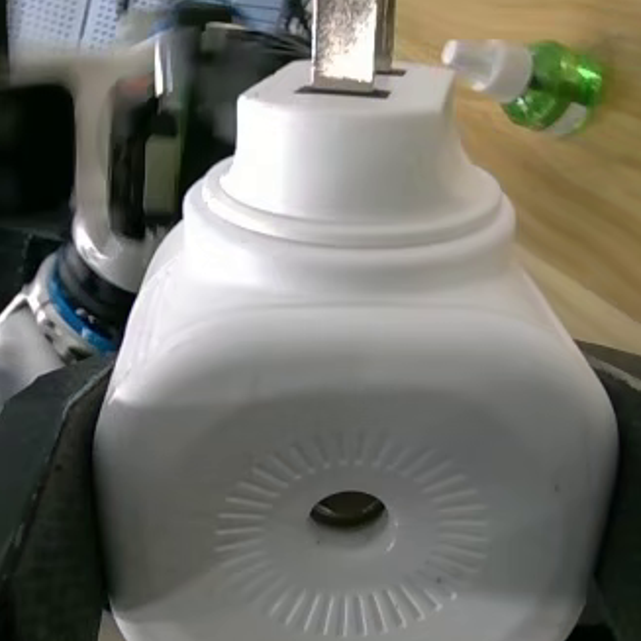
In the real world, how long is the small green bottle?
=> About 8.0 cm, I think.
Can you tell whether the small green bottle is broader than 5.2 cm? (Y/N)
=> N
